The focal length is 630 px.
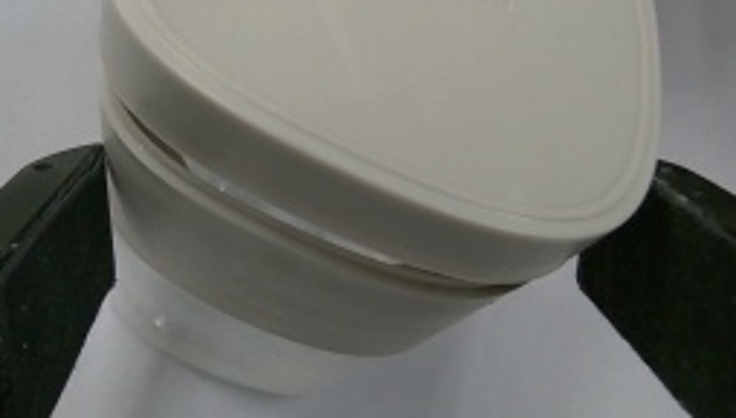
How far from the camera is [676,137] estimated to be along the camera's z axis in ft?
0.864

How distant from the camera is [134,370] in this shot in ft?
0.530

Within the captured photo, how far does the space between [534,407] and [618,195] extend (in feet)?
0.445

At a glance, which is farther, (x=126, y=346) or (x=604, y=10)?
(x=126, y=346)

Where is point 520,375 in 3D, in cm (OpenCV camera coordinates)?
(4.5, 5.0, 19.9)

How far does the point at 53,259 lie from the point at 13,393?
0.016 metres

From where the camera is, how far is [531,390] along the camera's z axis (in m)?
0.199

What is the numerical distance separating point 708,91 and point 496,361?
0.162 meters

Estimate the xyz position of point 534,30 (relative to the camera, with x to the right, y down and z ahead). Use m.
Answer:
(0.021, -0.023, 0.083)

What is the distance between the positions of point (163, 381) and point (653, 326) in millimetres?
120

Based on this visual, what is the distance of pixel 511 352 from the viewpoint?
0.661ft

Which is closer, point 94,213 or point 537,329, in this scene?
point 94,213

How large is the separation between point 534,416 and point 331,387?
2.45 inches

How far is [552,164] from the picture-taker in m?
0.074

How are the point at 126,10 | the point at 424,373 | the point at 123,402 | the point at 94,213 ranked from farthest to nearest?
the point at 424,373, the point at 123,402, the point at 94,213, the point at 126,10

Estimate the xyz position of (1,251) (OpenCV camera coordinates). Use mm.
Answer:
(-40, 5, 65)

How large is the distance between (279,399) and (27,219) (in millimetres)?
114

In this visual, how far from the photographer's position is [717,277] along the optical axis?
0.080 metres

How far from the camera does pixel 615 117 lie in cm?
8.1

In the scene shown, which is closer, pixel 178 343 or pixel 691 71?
pixel 178 343

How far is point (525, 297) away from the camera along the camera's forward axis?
211mm

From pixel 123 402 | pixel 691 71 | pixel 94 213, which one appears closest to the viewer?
pixel 94 213

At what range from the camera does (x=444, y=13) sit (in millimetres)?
78
